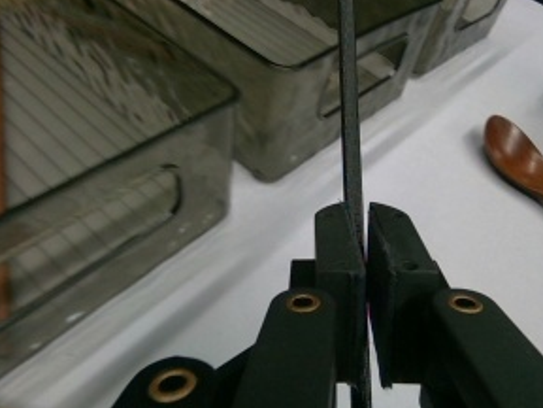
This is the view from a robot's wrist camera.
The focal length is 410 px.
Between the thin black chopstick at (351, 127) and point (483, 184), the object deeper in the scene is point (483, 184).
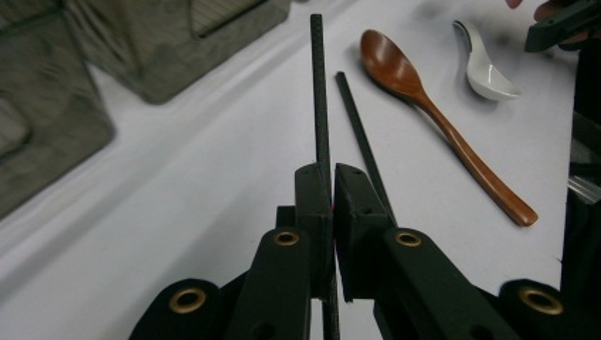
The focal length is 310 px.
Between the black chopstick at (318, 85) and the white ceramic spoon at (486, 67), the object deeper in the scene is the white ceramic spoon.
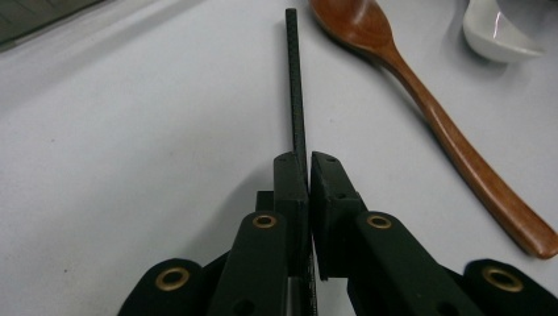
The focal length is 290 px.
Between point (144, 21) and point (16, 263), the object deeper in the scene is point (144, 21).
